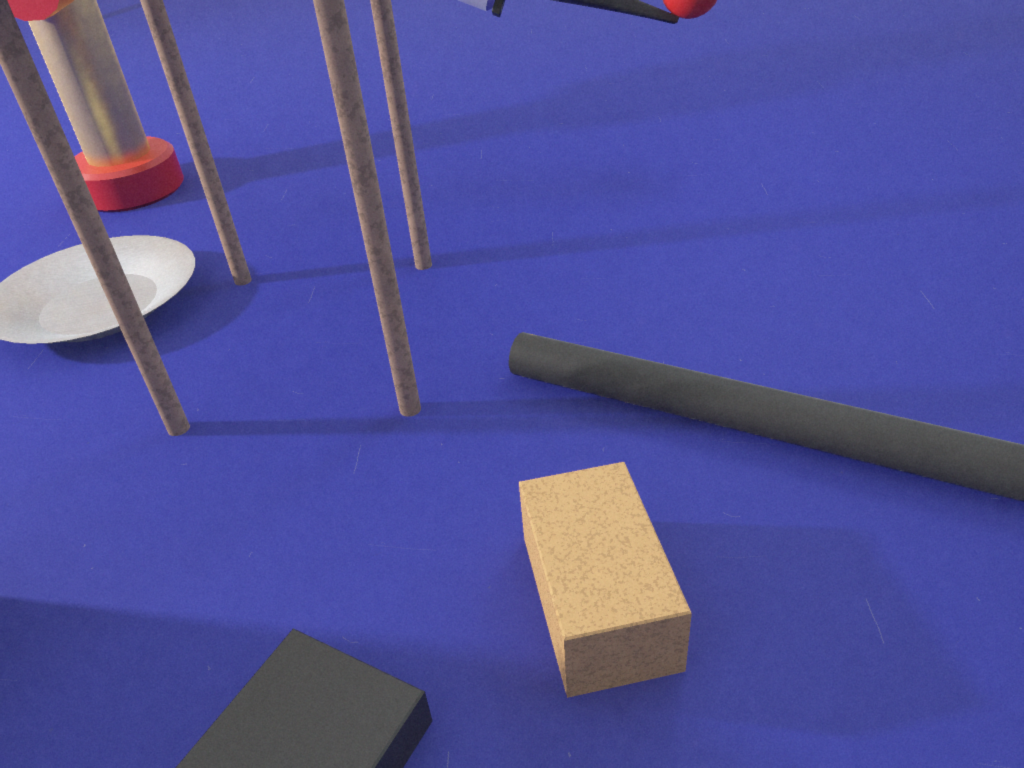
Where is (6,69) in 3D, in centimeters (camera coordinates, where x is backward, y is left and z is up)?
(-32.4, 20.4, 12.7)

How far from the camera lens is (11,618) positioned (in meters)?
0.355

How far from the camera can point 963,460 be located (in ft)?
1.178

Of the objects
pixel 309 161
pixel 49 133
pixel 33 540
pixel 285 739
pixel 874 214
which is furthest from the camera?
pixel 309 161

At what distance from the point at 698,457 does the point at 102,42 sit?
571mm

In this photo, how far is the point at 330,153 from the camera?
759 mm

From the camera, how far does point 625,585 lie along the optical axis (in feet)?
0.976

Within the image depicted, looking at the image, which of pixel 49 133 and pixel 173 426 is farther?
pixel 173 426

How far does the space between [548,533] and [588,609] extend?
1.54 inches

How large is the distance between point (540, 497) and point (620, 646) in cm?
7.1

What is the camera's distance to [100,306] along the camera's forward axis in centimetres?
55.7

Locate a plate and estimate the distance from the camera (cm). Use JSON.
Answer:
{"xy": [76, 293], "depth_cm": 57.4}

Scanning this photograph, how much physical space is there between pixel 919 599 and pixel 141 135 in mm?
677

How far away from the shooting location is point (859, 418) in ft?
1.242

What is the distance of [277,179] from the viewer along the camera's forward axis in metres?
0.719

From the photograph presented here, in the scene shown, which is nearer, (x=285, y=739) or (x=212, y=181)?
(x=285, y=739)

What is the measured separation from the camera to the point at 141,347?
0.409 metres

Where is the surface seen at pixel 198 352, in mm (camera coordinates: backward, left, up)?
(-510, 200, 20)
